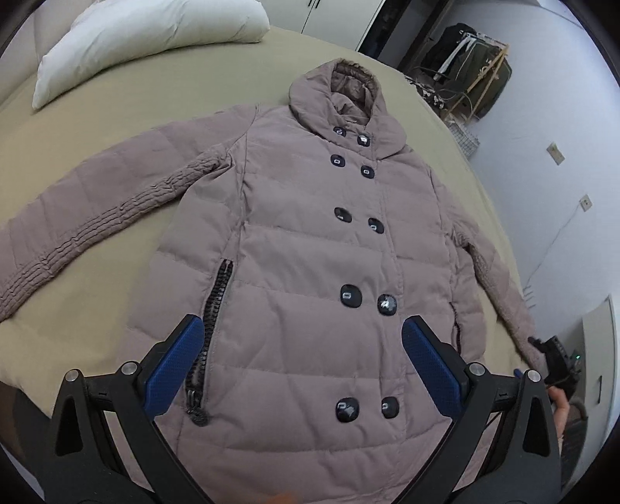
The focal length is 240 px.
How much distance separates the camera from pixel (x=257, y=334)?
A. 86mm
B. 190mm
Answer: B
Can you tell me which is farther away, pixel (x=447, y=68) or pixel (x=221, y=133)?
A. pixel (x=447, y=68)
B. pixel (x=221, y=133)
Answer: A
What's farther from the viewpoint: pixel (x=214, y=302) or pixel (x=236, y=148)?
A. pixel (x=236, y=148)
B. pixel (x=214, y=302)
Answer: A
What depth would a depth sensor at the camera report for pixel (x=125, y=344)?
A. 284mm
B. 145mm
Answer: B
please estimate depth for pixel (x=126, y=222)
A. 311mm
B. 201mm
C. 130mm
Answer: B
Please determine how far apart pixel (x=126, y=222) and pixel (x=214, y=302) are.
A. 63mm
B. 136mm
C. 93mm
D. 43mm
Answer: B
